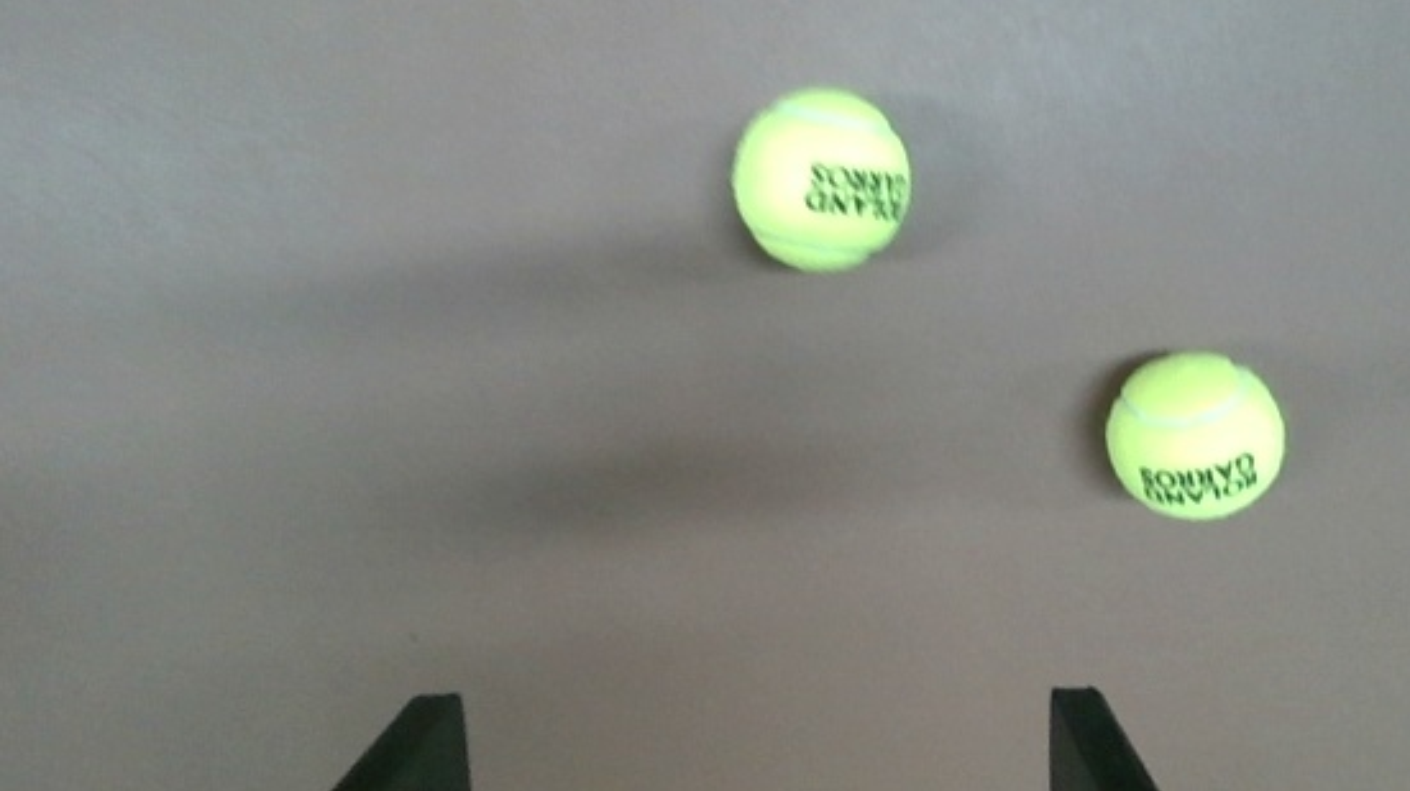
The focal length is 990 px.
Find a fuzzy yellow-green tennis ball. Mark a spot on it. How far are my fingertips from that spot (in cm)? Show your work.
Where the fingertips would meet: at (759, 710), depth ≈ 16.4 cm
Fuzzy yellow-green tennis ball: at (822, 165), depth ≈ 35.2 cm
Forward = object depth − fingertip depth = 35.2 − 16.4 = 18.8 cm
Right of the fingertips ≈ 1.0 cm
Down from the fingertips ≈ -12.5 cm
Straight-line distance = √(forward² + right² + down²) = √(18.8² + 1.0² + (-12.5)²) = 22.6 cm
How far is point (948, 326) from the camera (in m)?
0.429
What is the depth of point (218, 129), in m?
0.413
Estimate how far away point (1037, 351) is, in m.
0.431
